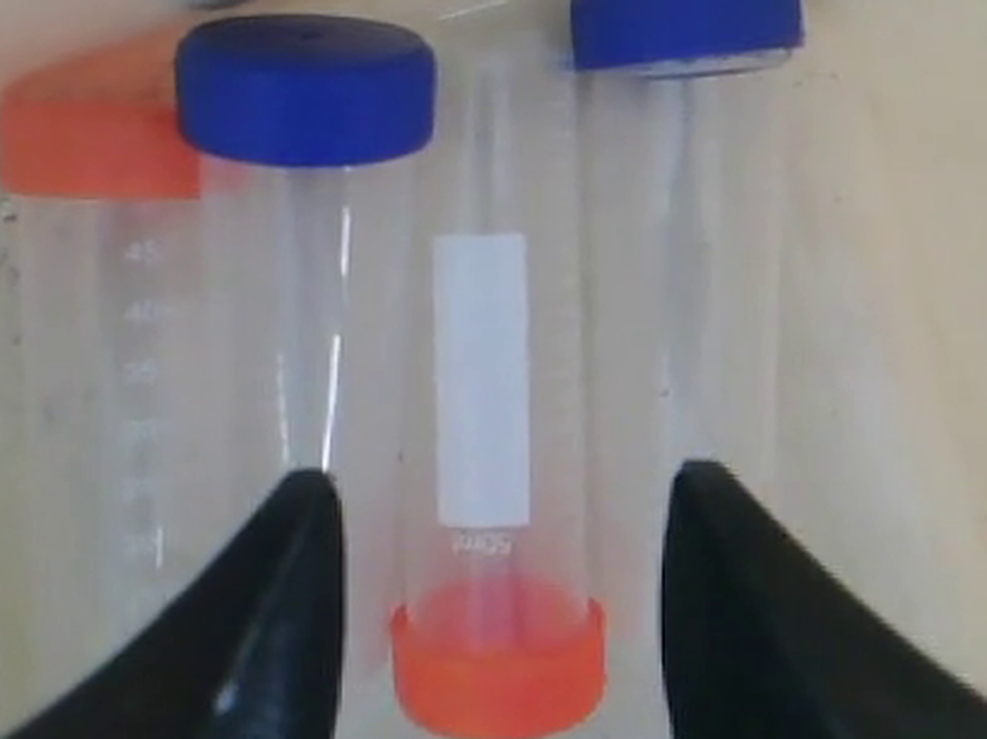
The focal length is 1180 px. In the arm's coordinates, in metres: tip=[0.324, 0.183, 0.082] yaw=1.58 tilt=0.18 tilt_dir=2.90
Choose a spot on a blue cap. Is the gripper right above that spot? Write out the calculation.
Blue cap: at (275, 90)
Going straight down, the gripper lands at: (476, 348)
Gap right in the image ≈ -0.027 m
Gap up in the image ≈ 0.044 m
Image right, in the arm's axes = (cos(yaw), sin(yaw)) = (cos(1.58), sin(1.58)) = (-0.009, 1.000)
Image up, in the arm's axes = (-sin(yaw), cos(yaw)) = (-1.000, -0.009)
Move = gap right × image right + gap up × image up = -0.027 × (-0.009, 1.000) + 0.044 × (-1.000, -0.009) = (-0.044, -0.027) m
Goal = tip + move = (0.324, 0.183) + (-0.044, -0.027) = (0.280, 0.156) m
Distance to move = √((-0.044)² + (-0.027)²) = 0.052 m
Lined up (within 0.02 m)? 0.052 ≥ 0.02, so no
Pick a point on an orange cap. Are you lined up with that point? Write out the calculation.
Orange cap: at (530, 687)
Going straight down, the gripper lands at: (476, 348)
Gap right in the image ≈ 0.009 m
Gap up in the image ≈ -0.047 m
Image right, in the arm's axes = (cos(yaw), sin(yaw)) = (cos(1.58), sin(1.58)) = (-0.009, 1.000)
Image up, in the arm's axes = (-sin(yaw), cos(yaw)) = (-1.000, -0.009)
Move = gap right × image right + gap up × image up = 0.009 × (-0.009, 1.000) + (-0.047) × (-1.000, -0.009) = (0.047, 0.009) m
Goal = tip + move = (0.324, 0.183) + (0.047, 0.009) = (0.371, 0.192) m
Distance to move = √(0.047² + 0.009²) = 0.048 m
Lined up (within 0.02 m)? 0.048 ≥ 0.02, so no
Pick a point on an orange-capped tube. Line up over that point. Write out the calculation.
Orange-capped tube: at (499, 624)
Going straight down, the gripper lands at: (476, 348)
Gap right in the image ≈ 0.004 m
Gap up in the image ≈ -0.041 m
Image right, in the arm's axes = (cos(yaw), sin(yaw)) = (cos(1.58), sin(1.58)) = (-0.009, 1.000)
Image up, in the arm's axes = (-sin(yaw), cos(yaw)) = (-1.000, -0.009)
Move = gap right × image right + gap up × image up = 0.004 × (-0.009, 1.000) + (-0.041) × (-1.000, -0.009) = (0.041, 0.004) m
Goal = tip + move = (0.324, 0.183) + (0.041, 0.004) = (0.365, 0.187) m
Distance to move = √(0.041² + 0.004²) = 0.041 m
Lined up before moving (within 0.02 m)? 0.041 ≥ 0.02, so no
